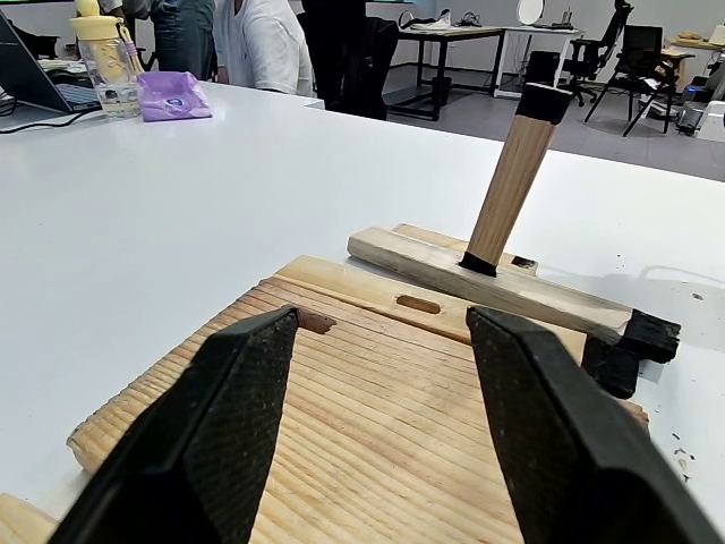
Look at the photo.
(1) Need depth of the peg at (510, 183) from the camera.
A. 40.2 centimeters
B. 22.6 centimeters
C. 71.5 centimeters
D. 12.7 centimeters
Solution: B
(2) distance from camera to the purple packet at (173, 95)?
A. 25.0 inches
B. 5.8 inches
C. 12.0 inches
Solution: A
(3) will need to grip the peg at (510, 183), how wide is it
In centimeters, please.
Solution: 2.5 centimeters
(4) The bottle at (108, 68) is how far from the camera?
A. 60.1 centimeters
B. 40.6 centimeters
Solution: A
